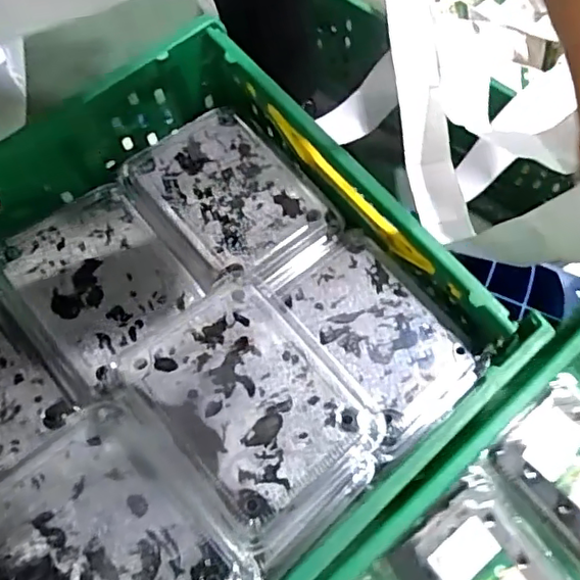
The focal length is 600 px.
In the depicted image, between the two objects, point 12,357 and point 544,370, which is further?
point 12,357

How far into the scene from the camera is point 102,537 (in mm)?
400

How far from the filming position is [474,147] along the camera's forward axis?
28.47 inches

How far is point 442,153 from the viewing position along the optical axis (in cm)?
68.5

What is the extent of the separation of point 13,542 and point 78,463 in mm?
54

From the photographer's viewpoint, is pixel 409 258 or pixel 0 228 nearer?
pixel 409 258

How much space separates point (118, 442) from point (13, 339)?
0.430 ft

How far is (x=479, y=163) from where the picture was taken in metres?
0.721

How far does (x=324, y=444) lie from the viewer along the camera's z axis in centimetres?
40.6

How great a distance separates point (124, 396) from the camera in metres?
0.454

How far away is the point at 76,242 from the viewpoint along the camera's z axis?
1.686ft

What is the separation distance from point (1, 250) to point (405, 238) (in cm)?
31.9

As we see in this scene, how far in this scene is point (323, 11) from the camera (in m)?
0.791

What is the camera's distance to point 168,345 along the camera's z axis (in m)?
0.440

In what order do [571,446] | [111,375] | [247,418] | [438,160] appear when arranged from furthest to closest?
[438,160]
[571,446]
[111,375]
[247,418]

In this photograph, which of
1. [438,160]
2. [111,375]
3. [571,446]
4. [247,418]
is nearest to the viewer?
[247,418]

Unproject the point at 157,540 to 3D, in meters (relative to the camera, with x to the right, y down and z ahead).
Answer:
(-0.079, 0.155, 0.400)

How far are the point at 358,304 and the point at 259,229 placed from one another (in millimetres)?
105

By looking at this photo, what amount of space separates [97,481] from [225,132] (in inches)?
11.82

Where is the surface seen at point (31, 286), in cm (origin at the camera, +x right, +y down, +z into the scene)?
(-19.4, -0.4, 50.0)

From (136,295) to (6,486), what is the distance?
0.515 feet

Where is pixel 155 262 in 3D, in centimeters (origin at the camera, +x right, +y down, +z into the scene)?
(-10.6, -2.3, 51.4)
